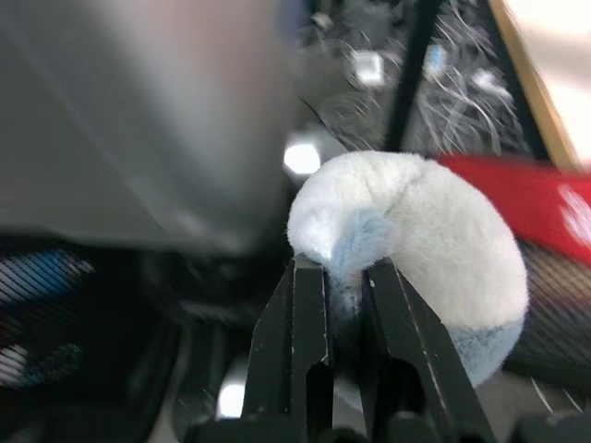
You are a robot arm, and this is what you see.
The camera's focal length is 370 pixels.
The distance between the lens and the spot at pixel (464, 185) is 103 millimetres.
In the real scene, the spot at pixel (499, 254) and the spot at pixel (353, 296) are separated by 44 millimetres, point to point.
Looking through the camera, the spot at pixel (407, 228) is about 94 millimetres away.
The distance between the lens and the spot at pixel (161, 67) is 123 millimetres.
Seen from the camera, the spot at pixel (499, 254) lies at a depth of 95 millimetres.
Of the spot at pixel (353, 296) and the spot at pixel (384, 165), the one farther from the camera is the spot at pixel (384, 165).
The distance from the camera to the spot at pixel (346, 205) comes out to 91 millimetres.
